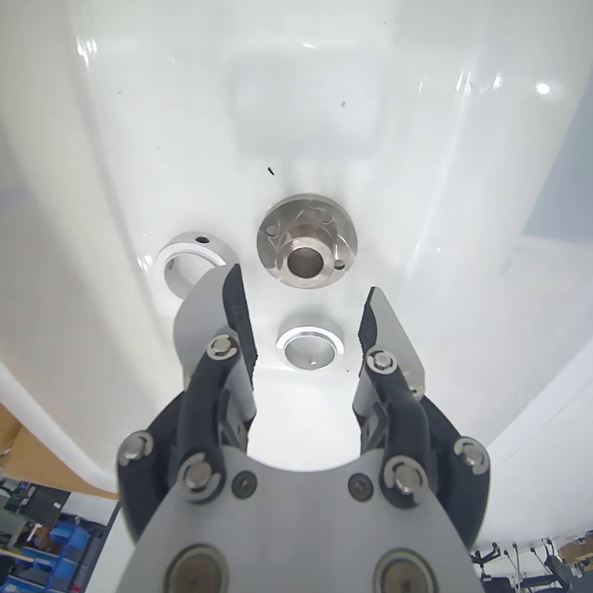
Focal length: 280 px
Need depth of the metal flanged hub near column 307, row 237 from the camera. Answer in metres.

0.132 m

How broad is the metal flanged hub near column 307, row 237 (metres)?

0.054 m

